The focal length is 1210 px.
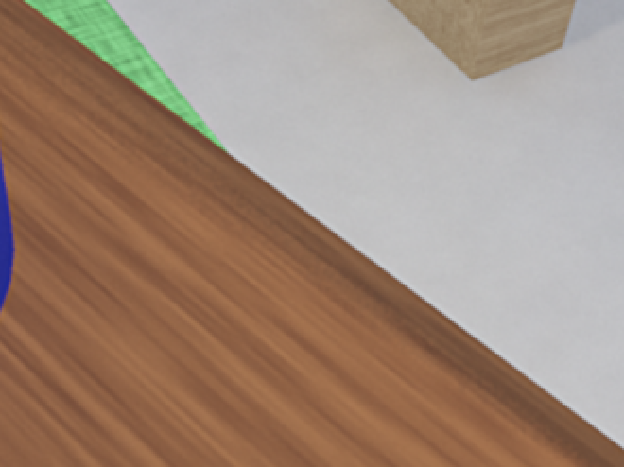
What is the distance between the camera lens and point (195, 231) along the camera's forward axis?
10.46 inches

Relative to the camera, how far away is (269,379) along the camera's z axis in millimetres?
239

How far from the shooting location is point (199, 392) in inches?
9.28

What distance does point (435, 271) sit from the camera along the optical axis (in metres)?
1.578

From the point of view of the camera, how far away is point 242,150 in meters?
1.711

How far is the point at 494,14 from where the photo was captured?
176.9cm

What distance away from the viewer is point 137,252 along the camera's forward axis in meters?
0.260
